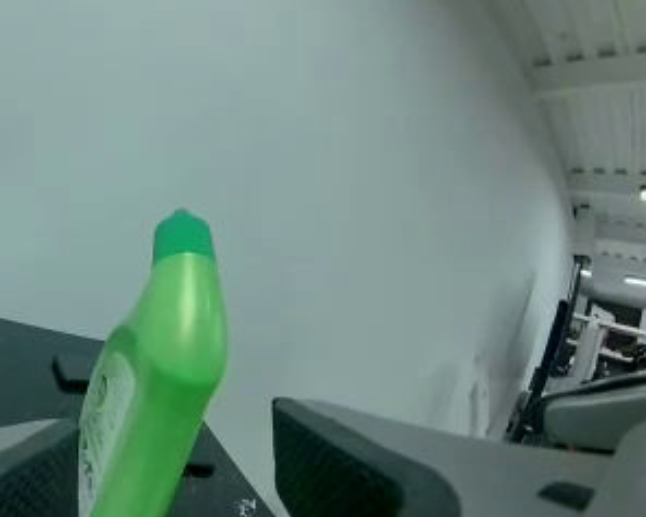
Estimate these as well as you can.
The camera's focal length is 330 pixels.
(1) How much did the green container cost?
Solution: I can't tell its price from the photo.
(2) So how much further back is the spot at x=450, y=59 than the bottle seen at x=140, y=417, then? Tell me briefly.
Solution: I'd say 44.0 inches.
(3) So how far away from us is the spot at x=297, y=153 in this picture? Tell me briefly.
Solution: About 28.9 inches from the camera.
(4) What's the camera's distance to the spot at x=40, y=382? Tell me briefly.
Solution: Roughly 10.8 inches.
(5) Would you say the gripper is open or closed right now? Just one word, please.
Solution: Open
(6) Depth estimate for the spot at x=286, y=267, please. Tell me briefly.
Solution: About 29.8 inches from the camera.
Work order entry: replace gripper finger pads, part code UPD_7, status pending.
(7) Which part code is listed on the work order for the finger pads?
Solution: The part code listed is UPD_7.
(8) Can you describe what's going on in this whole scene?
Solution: A green plastic bottle with a darker green cap stands near the gripper's dark, textured fingers, with a dark surface behind it. A plain pale wall fills most of the view. On the right there is a white beamed ceiling with lights and some equipment below it.
